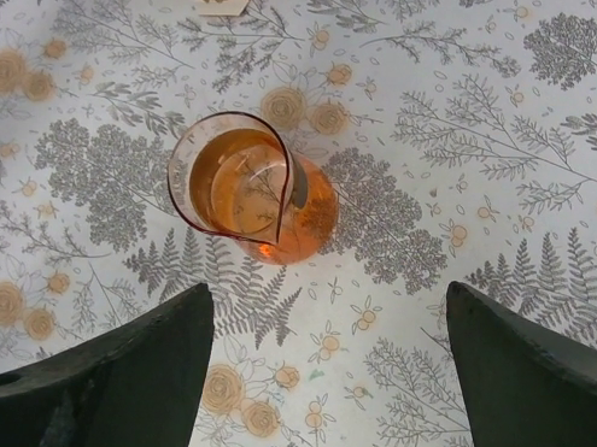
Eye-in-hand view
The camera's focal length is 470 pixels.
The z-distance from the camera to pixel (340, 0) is 409 mm.
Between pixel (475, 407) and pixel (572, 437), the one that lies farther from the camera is pixel (475, 407).
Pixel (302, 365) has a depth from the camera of 372 mm.
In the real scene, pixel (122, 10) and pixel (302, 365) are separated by 363 mm, point to point.
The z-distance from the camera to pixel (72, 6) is 468 mm.
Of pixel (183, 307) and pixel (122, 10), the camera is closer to pixel (183, 307).
